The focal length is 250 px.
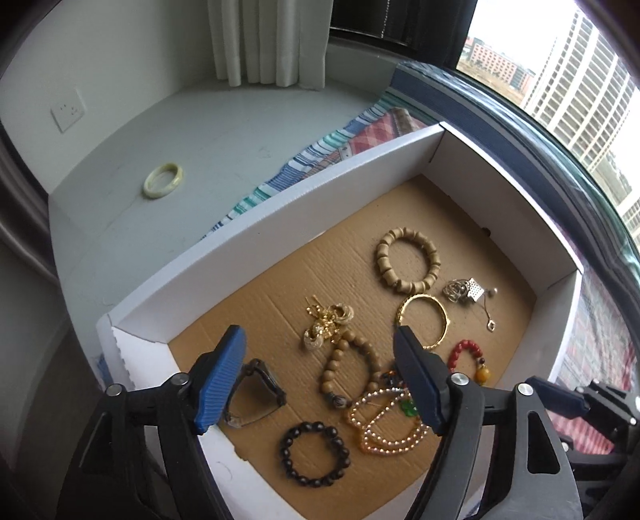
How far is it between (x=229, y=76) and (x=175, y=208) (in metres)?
0.427

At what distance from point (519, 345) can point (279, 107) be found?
1.980 ft

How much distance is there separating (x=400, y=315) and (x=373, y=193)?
0.155 m

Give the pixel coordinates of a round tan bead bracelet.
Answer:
[351, 368]

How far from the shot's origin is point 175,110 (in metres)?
0.452

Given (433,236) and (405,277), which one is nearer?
(405,277)

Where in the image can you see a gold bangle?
(421, 322)

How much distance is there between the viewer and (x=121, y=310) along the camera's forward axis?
14.6 centimetres

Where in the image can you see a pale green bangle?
(164,180)

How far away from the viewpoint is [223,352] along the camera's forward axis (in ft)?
0.288

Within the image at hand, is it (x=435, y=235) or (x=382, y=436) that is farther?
(x=435, y=235)

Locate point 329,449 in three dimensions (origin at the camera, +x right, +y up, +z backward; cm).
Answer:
(1.1, -17.7, -18.9)

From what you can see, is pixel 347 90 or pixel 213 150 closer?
pixel 213 150

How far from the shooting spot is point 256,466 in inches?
6.94

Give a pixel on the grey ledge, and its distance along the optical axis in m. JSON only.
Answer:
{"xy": [120, 220], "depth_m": 0.302}

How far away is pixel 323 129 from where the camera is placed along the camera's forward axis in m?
0.408

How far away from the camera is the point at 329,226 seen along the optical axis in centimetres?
28.7

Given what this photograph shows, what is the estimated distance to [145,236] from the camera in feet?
0.956

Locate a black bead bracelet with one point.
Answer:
(316, 454)

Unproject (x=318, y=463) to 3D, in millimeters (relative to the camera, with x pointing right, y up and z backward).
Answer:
(0, -190, -182)

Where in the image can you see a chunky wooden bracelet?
[407,260]

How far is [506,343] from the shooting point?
24.1 centimetres

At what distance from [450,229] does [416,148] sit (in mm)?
122
